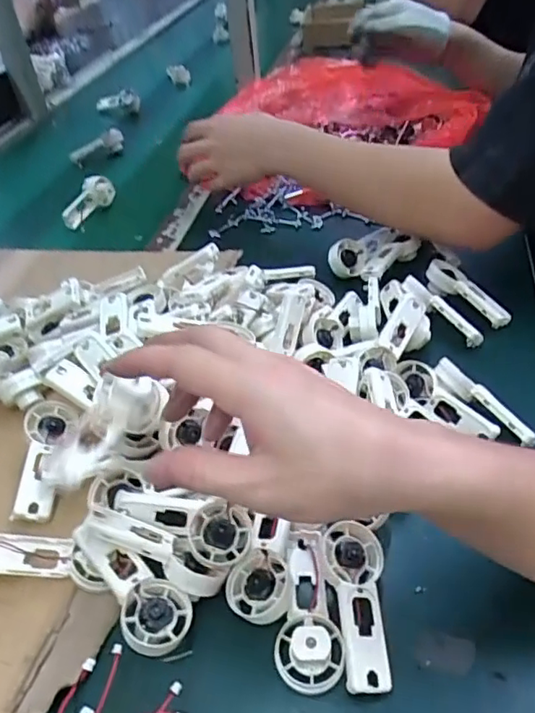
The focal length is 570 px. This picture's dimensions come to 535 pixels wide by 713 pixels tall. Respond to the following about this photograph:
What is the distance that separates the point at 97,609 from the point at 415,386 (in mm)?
281

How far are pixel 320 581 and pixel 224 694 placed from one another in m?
0.083

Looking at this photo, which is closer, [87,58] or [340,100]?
[340,100]

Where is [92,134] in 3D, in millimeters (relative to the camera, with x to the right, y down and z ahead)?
(-340, -430, 1102)

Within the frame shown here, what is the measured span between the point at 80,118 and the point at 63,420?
0.853m

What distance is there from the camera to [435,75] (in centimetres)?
79.5

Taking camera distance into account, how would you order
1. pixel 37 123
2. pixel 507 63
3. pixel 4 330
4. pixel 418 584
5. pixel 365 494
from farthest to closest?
pixel 37 123 > pixel 507 63 > pixel 4 330 > pixel 418 584 > pixel 365 494

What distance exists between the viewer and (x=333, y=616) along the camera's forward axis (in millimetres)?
339

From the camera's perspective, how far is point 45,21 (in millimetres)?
1482

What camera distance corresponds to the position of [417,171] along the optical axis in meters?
0.520

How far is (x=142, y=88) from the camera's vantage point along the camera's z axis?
1.059 m

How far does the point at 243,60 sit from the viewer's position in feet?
2.978

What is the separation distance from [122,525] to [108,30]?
1.684 meters

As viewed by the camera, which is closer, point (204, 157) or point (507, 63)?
point (204, 157)

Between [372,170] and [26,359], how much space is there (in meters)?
0.362

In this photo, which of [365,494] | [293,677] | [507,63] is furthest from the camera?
[507,63]

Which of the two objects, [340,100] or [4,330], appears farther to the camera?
[340,100]

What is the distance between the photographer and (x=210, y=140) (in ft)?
2.091

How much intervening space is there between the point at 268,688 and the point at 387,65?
763 millimetres

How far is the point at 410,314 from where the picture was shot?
48.2 cm

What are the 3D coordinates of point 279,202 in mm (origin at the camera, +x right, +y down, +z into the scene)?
(15, -194, 715)

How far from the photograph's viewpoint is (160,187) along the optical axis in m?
0.823

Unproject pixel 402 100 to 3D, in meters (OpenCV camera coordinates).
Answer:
(0.200, -0.381, 0.843)
